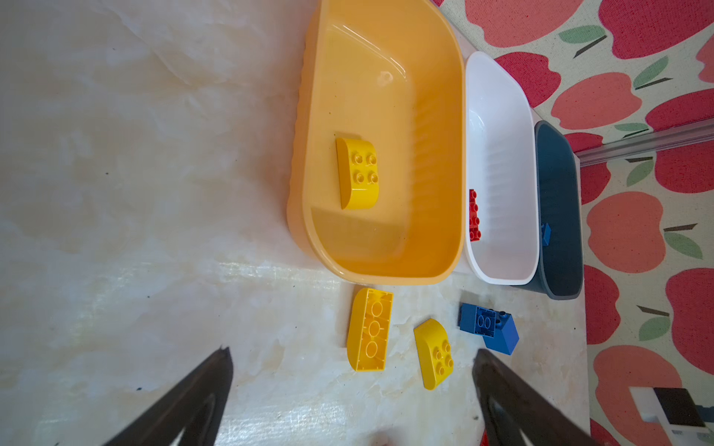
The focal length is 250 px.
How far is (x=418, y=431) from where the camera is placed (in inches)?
10.64

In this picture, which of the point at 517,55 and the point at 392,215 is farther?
the point at 517,55

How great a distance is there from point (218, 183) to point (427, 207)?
0.20 meters

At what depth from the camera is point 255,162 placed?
0.20m

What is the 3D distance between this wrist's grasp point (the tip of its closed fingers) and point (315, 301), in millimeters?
129

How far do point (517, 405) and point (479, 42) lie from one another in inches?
21.17

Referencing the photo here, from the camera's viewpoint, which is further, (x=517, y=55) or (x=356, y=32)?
(x=517, y=55)

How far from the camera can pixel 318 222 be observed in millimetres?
222

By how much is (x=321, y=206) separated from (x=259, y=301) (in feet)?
0.29

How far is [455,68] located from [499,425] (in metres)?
0.28

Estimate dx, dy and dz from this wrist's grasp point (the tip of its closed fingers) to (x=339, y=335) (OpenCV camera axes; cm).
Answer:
(-1.1, 4.9, 13.4)

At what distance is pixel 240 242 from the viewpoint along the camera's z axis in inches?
7.42

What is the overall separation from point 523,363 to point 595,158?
598 millimetres

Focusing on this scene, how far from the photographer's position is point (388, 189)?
0.888 ft

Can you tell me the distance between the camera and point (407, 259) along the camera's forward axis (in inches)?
10.09

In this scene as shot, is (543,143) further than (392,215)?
Yes

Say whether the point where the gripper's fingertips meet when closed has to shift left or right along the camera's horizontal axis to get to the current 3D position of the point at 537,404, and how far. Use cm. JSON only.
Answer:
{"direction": "right", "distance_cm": 5.0}

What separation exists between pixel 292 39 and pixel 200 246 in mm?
187

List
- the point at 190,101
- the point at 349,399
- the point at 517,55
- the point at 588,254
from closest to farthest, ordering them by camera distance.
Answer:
the point at 190,101
the point at 349,399
the point at 517,55
the point at 588,254

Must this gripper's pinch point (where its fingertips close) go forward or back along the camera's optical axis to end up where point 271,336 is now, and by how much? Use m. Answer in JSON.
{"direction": "forward", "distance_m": 0.101}

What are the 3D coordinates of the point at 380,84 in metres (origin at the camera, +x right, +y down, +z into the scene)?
(0.031, -0.138, 0.277)

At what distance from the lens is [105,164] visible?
0.15m

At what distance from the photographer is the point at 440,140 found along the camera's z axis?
0.876 feet

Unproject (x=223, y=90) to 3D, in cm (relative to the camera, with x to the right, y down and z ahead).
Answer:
(-9.8, -9.1, 19.1)

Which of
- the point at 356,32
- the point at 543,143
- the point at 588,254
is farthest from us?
the point at 588,254

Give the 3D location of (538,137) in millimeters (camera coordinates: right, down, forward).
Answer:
(290, -117, 388)

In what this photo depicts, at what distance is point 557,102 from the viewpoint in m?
0.55
